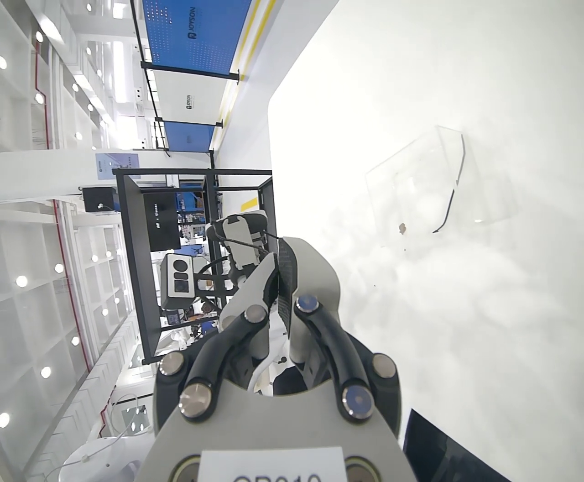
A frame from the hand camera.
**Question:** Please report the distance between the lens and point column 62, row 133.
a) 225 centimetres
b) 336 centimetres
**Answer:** b)

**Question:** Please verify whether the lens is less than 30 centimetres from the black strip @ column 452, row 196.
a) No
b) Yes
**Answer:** b)

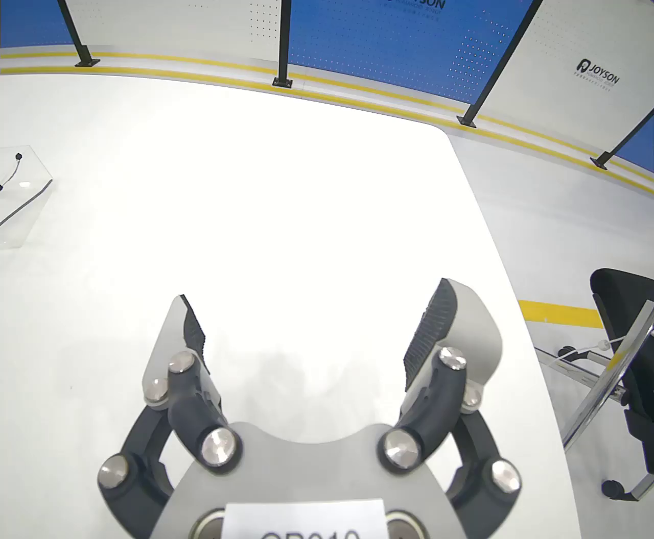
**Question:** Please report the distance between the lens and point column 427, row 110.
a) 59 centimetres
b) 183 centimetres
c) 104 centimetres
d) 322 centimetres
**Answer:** b)

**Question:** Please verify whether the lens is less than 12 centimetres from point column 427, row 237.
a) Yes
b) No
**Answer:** b)

